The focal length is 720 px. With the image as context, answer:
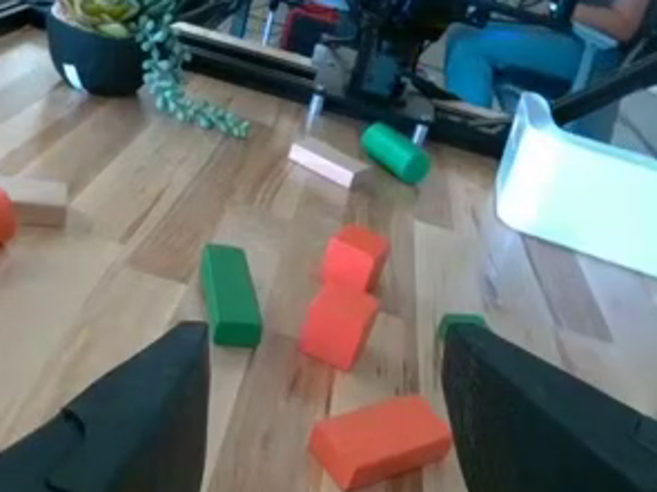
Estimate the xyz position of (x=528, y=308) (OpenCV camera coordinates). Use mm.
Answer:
(132, 41, 491)

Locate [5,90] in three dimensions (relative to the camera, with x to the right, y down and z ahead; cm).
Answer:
(-26.3, -12.7, 56.6)

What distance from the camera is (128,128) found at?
1.857ft

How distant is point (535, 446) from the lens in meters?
0.083

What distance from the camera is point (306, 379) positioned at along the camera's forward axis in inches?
14.13

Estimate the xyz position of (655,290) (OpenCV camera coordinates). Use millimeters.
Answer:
(248, 34, 570)

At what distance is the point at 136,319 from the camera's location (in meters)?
0.361

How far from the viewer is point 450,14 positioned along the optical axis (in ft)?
2.179

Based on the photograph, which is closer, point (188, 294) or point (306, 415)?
point (306, 415)

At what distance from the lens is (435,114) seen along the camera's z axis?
74.6 cm

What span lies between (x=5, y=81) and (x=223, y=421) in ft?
1.346

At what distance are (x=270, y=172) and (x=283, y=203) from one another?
51 millimetres

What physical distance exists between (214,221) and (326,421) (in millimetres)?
197

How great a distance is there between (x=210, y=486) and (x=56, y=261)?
0.550ft

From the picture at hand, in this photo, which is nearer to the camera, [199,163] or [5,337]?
[5,337]

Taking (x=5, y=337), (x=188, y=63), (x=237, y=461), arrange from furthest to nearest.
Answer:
(x=188, y=63)
(x=5, y=337)
(x=237, y=461)

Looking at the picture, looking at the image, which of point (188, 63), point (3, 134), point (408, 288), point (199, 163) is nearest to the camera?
point (408, 288)

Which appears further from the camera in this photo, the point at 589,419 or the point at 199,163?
the point at 199,163

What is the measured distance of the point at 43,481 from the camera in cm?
5.9

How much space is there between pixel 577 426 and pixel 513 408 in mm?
12

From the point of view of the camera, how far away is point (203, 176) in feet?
1.730

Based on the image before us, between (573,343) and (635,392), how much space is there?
0.047 metres

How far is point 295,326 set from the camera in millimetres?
397
